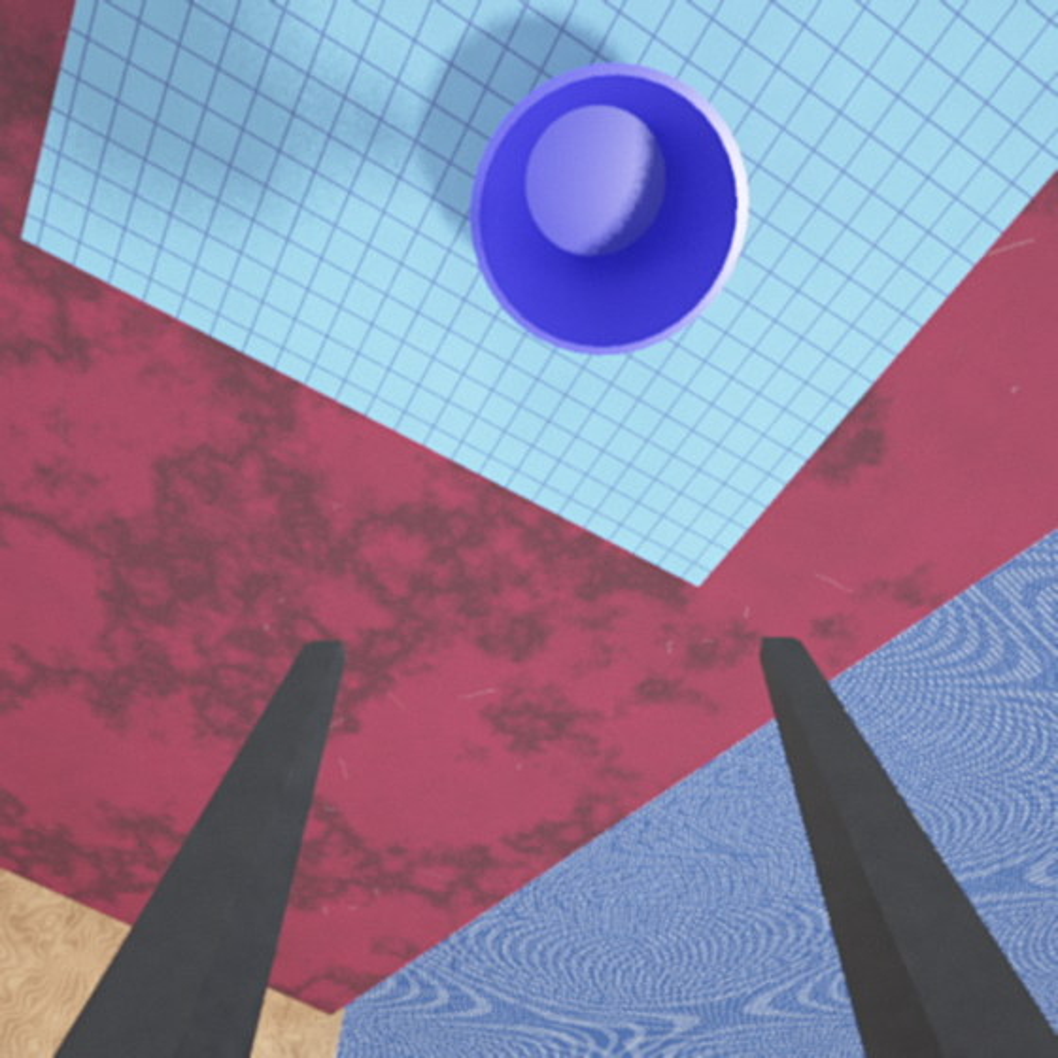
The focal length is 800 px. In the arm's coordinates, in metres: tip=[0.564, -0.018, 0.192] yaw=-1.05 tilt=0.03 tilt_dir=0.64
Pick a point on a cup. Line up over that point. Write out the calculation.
Cup: at (609, 208)
Going straight down, the gripper lands at: (548, 289)
Offset right in the picture ≈ 0.026 m
Offset up in the picture ≈ 0.022 m
Picture right, in the arm's axes = (cos(yaw), sin(yaw)) = (cos(-1.05), sin(-1.05)) = (0.498, -0.867)
Picture up, in the arm's axes = (-sin(yaw), cos(yaw)) = (0.867, 0.498)
Move = offset right × picture right + offset up × picture up = 0.026 × (0.498, -0.867) + 0.022 × (0.867, 0.498) = (0.032, -0.012) m
New position = tip + move = (0.564, -0.018) + (0.032, -0.012) = (0.596, -0.030) m
Length of the move = √(0.032² + (-0.012)²) = 0.034 m
Already lined up (within 0.02 m)? 0.034 ≥ 0.02, so no
